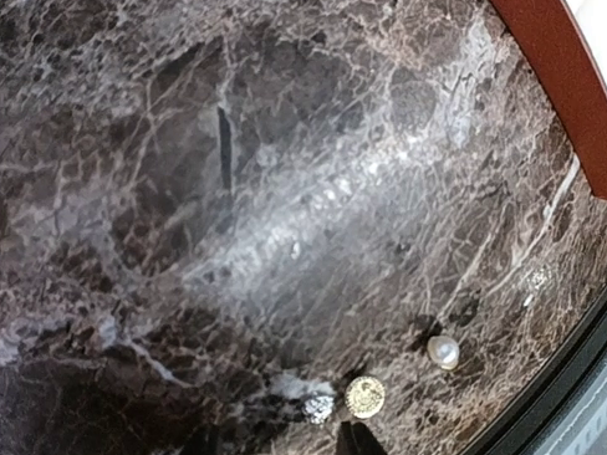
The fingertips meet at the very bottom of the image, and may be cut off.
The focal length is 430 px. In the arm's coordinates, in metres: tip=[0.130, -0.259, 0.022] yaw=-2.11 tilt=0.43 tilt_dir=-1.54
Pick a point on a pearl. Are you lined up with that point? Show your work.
Pearl: at (443, 352)
Spot straight below the gripper: (264, 414)
Offset right in the image ≈ 0.052 m
Offset up in the image ≈ 0.010 m
Image right, in the arm's axes = (cos(yaw), sin(yaw)) = (cos(-2.11), sin(-2.11)) = (-0.513, -0.858)
Image up, in the arm's axes = (-sin(yaw), cos(yaw)) = (0.858, -0.513)
Move = offset right × image right + offset up × image up = 0.052 × (-0.513, -0.858) + 0.010 × (0.858, -0.513) = (-0.018, -0.050) m
Goal = tip + move = (0.130, -0.259) + (-0.018, -0.050) = (0.112, -0.309) m
Length of the move = √((-0.018)² + (-0.050)²) = 0.053 m
Lined up (within 0.02 m)? 0.053 ≥ 0.02, so no
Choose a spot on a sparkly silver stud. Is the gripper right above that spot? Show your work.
Sparkly silver stud: at (317, 407)
Spot straight below the gripper: (264, 414)
Offset right in the image ≈ 0.014 m
Offset up in the image ≈ -0.001 m
Image right, in the arm's axes = (cos(yaw), sin(yaw)) = (cos(-2.11), sin(-2.11)) = (-0.513, -0.858)
Image up, in the arm's axes = (-sin(yaw), cos(yaw)) = (0.858, -0.513)
Move = offset right × image right + offset up × image up = 0.014 × (-0.513, -0.858) + (-0.001) × (0.858, -0.513) = (-0.008, -0.011) m
Goal = tip + move = (0.130, -0.259) + (-0.008, -0.011) = (0.122, -0.270) m
Length of the move = √((-0.008)² + (-0.011)²) = 0.014 m
Lined up (within 0.02 m)? 0.014 < 0.02, so yes
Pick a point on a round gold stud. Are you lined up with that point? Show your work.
Round gold stud: at (366, 395)
Spot straight below the gripper: (264, 414)
Offset right in the image ≈ 0.028 m
Offset up in the image ≈ 0.002 m
Image right, in the arm's axes = (cos(yaw), sin(yaw)) = (cos(-2.11), sin(-2.11)) = (-0.513, -0.858)
Image up, in the arm's axes = (-sin(yaw), cos(yaw)) = (0.858, -0.513)
Move = offset right × image right + offset up × image up = 0.028 × (-0.513, -0.858) + 0.002 × (0.858, -0.513) = (-0.013, -0.025) m
Goal = tip + move = (0.130, -0.259) + (-0.013, -0.025) = (0.117, -0.284) m
Length of the move = √((-0.013)² + (-0.025)²) = 0.028 m
Lined up (within 0.02 m)? 0.028 ≥ 0.02, so no
